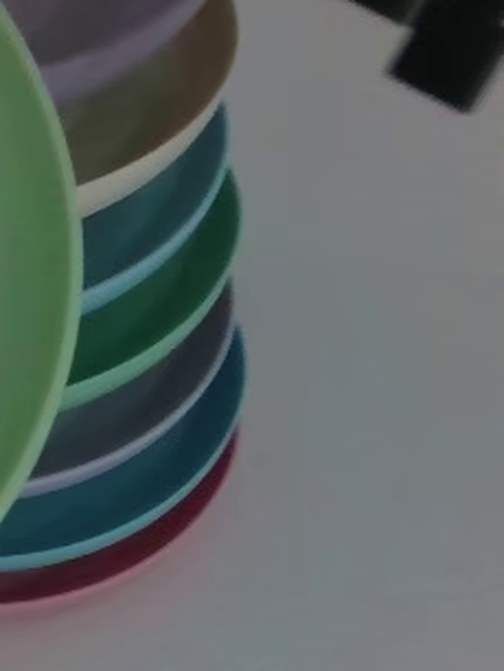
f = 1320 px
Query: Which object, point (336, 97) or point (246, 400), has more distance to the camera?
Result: The more distant is point (336, 97).
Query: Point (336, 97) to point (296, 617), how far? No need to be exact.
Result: ~29 cm
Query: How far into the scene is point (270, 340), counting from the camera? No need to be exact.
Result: It's 57 cm away.
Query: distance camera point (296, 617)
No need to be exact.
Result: It's about 49 cm away.
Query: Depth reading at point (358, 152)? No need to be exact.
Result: 65 cm from the camera.
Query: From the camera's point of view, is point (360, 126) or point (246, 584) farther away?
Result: Point (360, 126), I'd say.
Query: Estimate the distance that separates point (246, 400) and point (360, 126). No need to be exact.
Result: It's about 17 cm.
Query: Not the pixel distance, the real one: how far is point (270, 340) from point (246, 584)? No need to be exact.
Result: Just about 12 cm.
